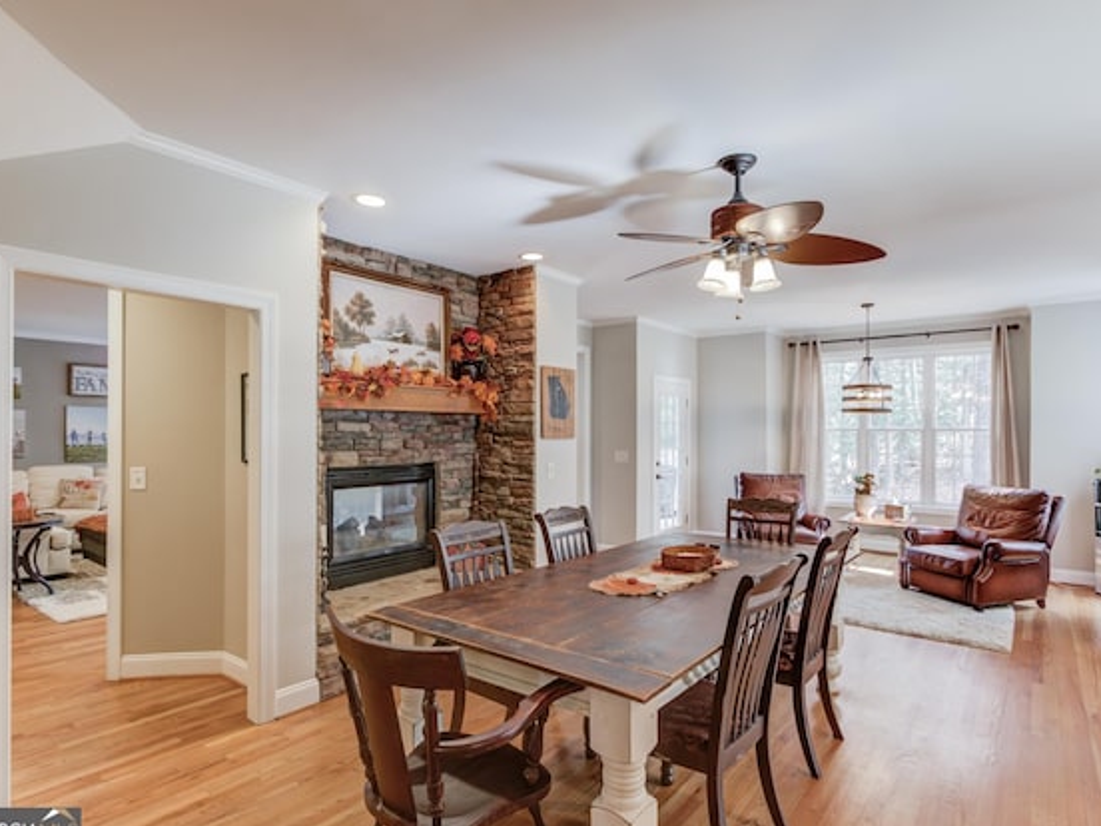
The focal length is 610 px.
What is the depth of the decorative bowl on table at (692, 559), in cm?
277.5
